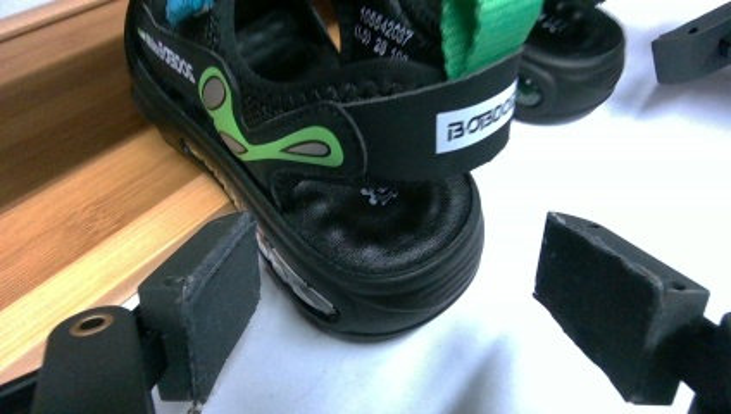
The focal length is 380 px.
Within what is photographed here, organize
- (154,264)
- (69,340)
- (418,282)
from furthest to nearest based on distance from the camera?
(154,264) > (418,282) > (69,340)

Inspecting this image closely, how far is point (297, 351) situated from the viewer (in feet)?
0.39

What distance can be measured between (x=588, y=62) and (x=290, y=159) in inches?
5.67

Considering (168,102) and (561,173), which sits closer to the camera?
(168,102)

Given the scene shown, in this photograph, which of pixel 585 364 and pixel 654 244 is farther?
pixel 654 244

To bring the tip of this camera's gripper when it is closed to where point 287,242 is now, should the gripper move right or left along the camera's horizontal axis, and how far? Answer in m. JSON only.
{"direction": "left", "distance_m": 0.030}

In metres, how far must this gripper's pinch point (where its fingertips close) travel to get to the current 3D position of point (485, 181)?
0.06

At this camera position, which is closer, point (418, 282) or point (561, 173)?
point (418, 282)

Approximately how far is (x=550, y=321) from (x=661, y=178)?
90 mm

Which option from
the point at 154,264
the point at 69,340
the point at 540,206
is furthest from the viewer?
the point at 540,206

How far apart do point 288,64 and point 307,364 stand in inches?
4.17

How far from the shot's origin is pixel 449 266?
0.11 m

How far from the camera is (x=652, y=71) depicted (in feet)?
0.67

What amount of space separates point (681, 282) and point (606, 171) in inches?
4.59

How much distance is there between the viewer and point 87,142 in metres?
0.17

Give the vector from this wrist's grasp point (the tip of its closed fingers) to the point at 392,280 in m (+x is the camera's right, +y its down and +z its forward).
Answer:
(-0.002, 0.012, -0.012)

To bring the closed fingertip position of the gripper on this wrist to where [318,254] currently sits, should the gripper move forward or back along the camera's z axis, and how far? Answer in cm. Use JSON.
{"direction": "back", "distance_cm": 1.8}

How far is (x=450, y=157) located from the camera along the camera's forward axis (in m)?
0.09

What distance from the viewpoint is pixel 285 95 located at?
8.1cm

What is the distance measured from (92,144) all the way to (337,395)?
0.15 m

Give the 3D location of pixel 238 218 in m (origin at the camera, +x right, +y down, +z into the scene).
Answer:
(-0.030, 0.003, 0.088)

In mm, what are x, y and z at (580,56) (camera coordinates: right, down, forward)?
(93, -66, 161)

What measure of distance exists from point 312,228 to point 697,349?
7.7 centimetres

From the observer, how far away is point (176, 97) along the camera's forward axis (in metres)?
0.12

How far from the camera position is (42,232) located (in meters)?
0.14

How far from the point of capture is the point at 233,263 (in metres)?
0.08

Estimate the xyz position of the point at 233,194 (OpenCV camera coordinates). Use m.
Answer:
(-0.042, -0.004, 0.118)
